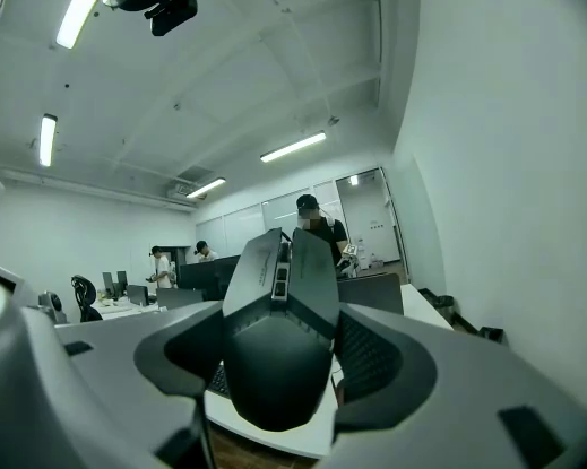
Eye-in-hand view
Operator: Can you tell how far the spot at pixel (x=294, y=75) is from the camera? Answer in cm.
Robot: Around 187.6 centimetres.
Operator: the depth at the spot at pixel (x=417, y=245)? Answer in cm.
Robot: Close to 249.0 centimetres.
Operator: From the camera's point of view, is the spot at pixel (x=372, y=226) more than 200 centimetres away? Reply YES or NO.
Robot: YES.
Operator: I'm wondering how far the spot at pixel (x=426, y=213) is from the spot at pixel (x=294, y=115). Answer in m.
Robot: Best guess: 2.520 metres.
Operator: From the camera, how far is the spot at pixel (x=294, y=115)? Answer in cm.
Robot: Somewhere near 249.5 centimetres.
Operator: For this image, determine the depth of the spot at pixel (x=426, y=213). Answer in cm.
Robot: Roughly 193.1 centimetres from the viewpoint.
